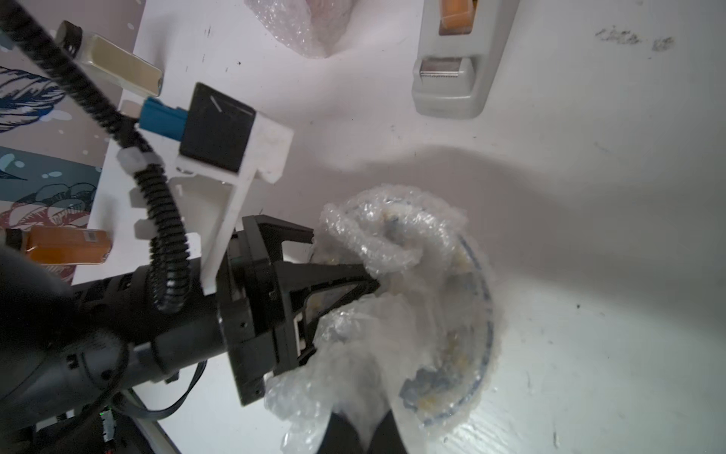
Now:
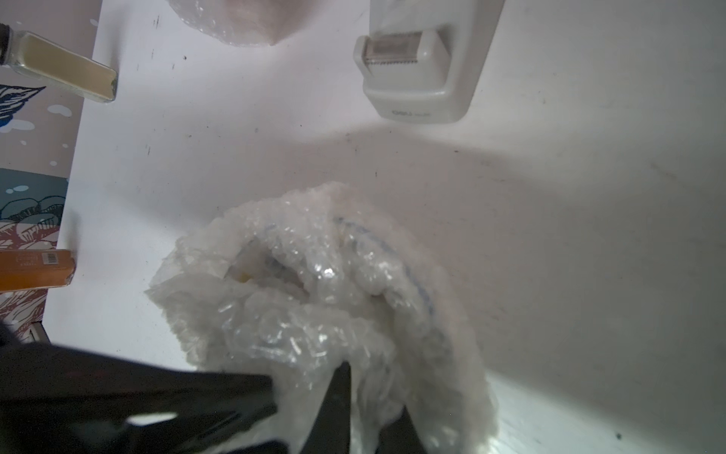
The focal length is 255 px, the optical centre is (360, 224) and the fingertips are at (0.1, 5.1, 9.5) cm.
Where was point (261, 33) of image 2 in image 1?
[322, 48]
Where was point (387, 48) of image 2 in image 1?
[437, 67]
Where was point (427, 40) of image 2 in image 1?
[464, 63]
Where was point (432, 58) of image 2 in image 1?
[466, 74]
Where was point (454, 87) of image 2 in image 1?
[477, 93]
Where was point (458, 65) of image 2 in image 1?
[480, 79]
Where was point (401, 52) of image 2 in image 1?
[447, 69]
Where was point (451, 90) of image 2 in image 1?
[474, 95]
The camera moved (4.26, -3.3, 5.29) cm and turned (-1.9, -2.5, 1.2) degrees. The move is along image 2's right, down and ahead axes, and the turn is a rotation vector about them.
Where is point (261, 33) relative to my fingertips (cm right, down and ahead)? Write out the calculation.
Same point in image 1: (322, 48)
Lens distortion: small
Corrected for the turn = (322, 48) rotated by (1.9, 2.5, -1.2) degrees = (329, 37)
Disparity in x = 329 - 261 = 68 px
Pixels from centre = 329 - 360 = -31 px
Depth = (focal length * move right - pixels from centre * move ahead) / disparity = (255 * 4.26 - (-31) * 5.29) / 68 = (1086.3 - (-163.99)) / 68 = 1250.29 / 68 = 18.4 cm
Right of the camera ~ -7.2 cm
Down from the camera ~ -12.9 cm
Offset = (right, down, depth) - fingertips = (-7.2, -12.9, 18.4) - (0.1, 5.1, 9.5) = (-7.3, -18.0, 8.9) cm
Would closing now pinch that exact spot? no
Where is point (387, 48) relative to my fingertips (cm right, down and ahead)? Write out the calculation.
Same point in image 1: (437, 67)
Lens distortion: small
Corrected for the turn = (437, 67) rotated by (1.9, 2.5, -1.2) degrees = (448, 51)
Disparity in x = 448 - 387 = 61 px
Pixels from centre = 448 - 360 = 88 px
Depth = (focal length * move right - pixels from centre * move ahead) / disparity = (255 * 4.26 - 88 * 5.29) / 61 = (1086.3 - 465.52) / 61 = 620.78 / 61 = 10.2 cm
Right of the camera ~ 1.1 cm
Down from the camera ~ -6.6 cm
Offset = (right, down, depth) - fingertips = (1.1, -6.6, 10.2) - (0.1, 5.1, 9.5) = (1.0, -11.7, 0.7) cm
Would closing now pinch that exact spot? no
